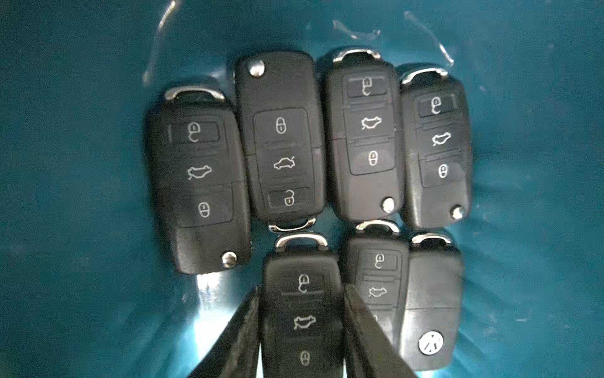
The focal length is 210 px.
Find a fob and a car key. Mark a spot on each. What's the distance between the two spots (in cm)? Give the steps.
Fob: pixel (198, 174), depth ≈ 7.8 cm
Car key: pixel (300, 295), depth ≈ 8.3 cm
Difference in the image plane ≈ 5.8 cm
Depth difference = 8.3 − 7.8 = 0.5 cm
Distance = √(difference in the image plane² + depth difference²) = √(5.8² + 0.5²) = 5.8 cm
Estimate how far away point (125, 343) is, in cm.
7.2
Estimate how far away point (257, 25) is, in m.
0.080
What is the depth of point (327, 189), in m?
0.095
